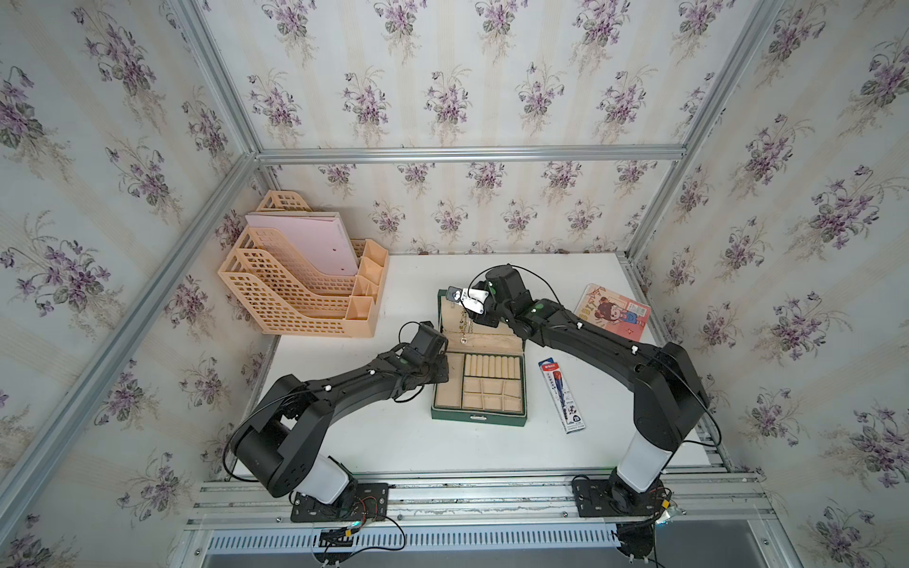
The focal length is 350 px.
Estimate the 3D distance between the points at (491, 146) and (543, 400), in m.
0.72
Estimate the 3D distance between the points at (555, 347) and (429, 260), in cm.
71.3
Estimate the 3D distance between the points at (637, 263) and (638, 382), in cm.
92.9
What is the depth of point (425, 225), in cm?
119.2
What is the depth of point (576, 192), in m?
1.10
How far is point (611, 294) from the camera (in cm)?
112.3
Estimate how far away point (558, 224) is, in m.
1.19
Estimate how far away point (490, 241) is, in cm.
123.7
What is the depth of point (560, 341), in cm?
59.3
